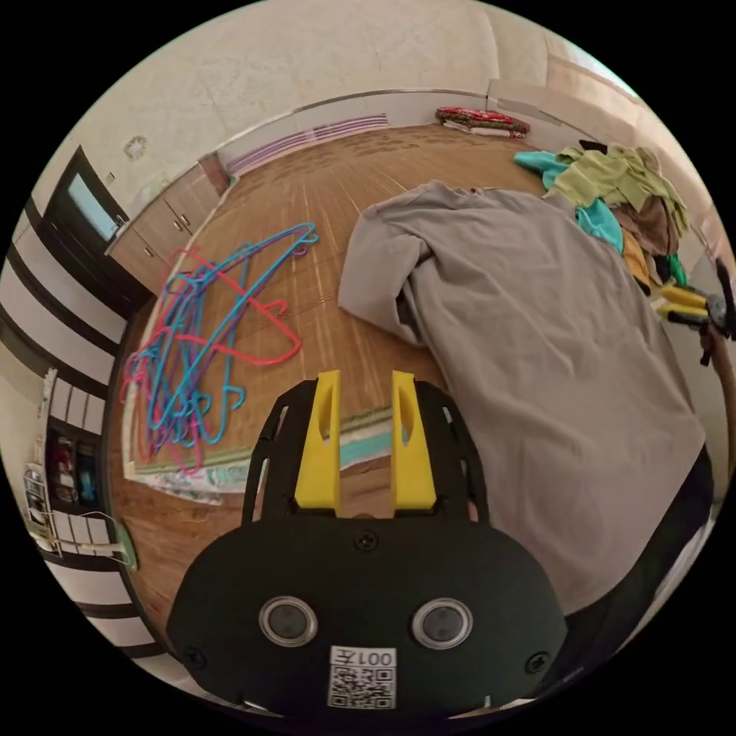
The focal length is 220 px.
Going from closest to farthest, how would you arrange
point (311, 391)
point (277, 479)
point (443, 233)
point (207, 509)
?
point (277, 479) < point (311, 391) < point (207, 509) < point (443, 233)

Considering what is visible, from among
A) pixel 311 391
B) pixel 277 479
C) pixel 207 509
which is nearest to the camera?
pixel 277 479

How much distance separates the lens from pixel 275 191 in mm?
606

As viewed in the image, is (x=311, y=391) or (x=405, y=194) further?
(x=405, y=194)

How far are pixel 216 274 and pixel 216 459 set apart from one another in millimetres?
324

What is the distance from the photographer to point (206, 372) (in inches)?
11.08

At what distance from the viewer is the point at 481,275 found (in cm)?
23.8

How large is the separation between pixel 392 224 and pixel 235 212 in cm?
75.9

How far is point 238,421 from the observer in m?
0.24

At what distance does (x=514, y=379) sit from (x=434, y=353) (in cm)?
8.5

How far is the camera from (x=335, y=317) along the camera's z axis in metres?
0.27

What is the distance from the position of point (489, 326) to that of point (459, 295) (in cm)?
5.1

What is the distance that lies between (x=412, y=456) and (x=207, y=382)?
1.096 ft

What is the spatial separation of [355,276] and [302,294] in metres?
0.09

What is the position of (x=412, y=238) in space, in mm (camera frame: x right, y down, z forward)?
(56, -190, 272)

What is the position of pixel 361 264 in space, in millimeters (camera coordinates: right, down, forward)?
(-16, -150, 279)

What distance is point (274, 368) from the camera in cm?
26.1

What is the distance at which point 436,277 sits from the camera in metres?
0.24

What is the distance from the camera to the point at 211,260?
0.45 m

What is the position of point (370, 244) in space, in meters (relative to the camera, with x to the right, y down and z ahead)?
(-0.003, -0.191, 0.290)

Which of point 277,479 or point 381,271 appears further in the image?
point 381,271

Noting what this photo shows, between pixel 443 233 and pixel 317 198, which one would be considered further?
pixel 317 198

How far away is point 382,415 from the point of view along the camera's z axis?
0.21 meters
